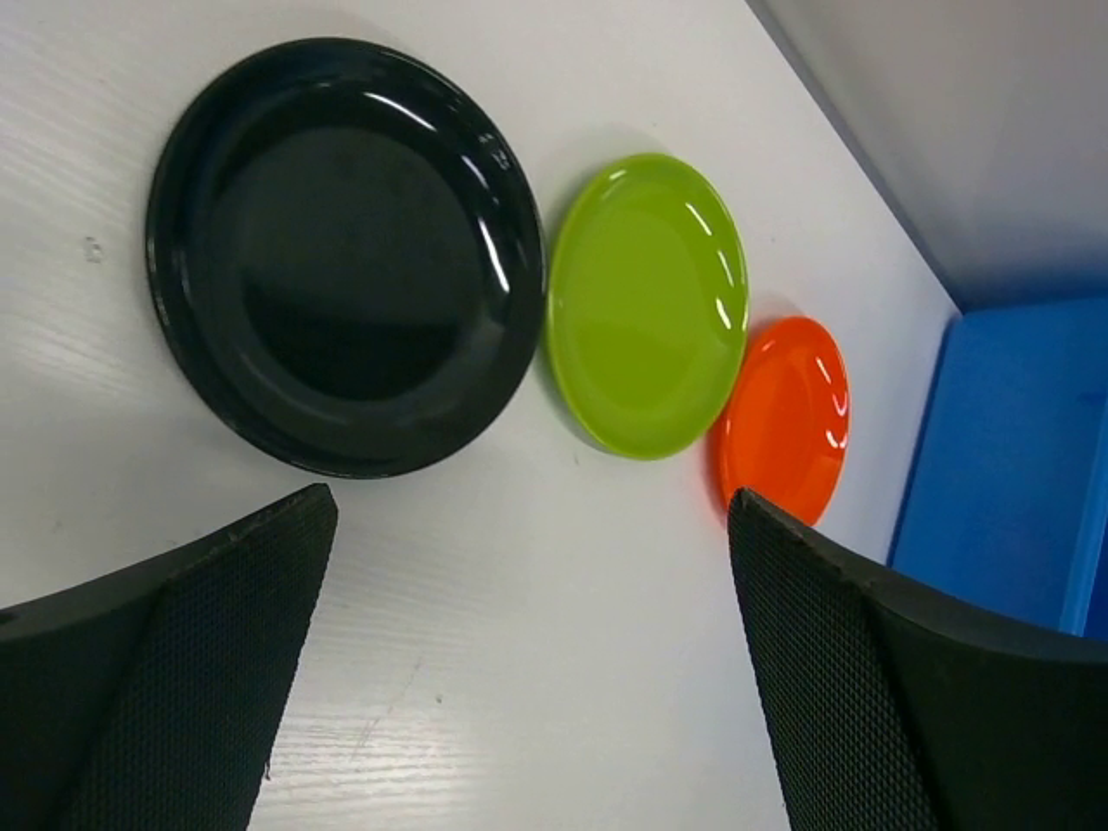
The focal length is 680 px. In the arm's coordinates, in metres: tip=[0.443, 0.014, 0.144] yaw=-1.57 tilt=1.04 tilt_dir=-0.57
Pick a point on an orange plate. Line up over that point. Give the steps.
Orange plate: at (779, 437)
Spot straight below the gripper: (318, 451)
Error right in the image ≈ 0.315 m
Error up in the image ≈ -0.013 m (measured parallel to the ground, though from here the point appears above the landing spot)
Image right, in the arm's axes = (cos(yaw), sin(yaw)) = (cos(-1.57), sin(-1.57)) = (0.001, -1.000)
Image up, in the arm's axes = (-sin(yaw), cos(yaw)) = (1.000, 0.001)
Move = error right × image right + error up × image up = 0.315 × (0.001, -1.000) + (-0.013) × (1.000, 0.001) = (-0.013, -0.315) m
Goal = tip + move = (0.443, 0.014) + (-0.013, -0.315) = (0.430, -0.301) m
Length of the move = √((-0.013)² + (-0.315)²) = 0.315 m
Lined up to begin with (within 0.02 m)? 0.315 ≥ 0.02, so no
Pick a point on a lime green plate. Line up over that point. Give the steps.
Lime green plate: at (648, 276)
Spot straight below the gripper: (318, 451)
Error right in the image ≈ 0.176 m
Error up in the image ≈ 0.077 m
Image right, in the arm's axes = (cos(yaw), sin(yaw)) = (cos(-1.57), sin(-1.57)) = (0.001, -1.000)
Image up, in the arm's axes = (-sin(yaw), cos(yaw)) = (1.000, 0.001)
Move = error right × image right + error up × image up = 0.176 × (0.001, -1.000) + 0.077 × (1.000, 0.001) = (0.077, -0.176) m
Goal = tip + move = (0.443, 0.014) + (0.077, -0.176) = (0.520, -0.162) m
Length of the move = √(0.077² + (-0.176)²) = 0.192 m
Lined up to begin with (within 0.02 m)? 0.192 ≥ 0.02, so no
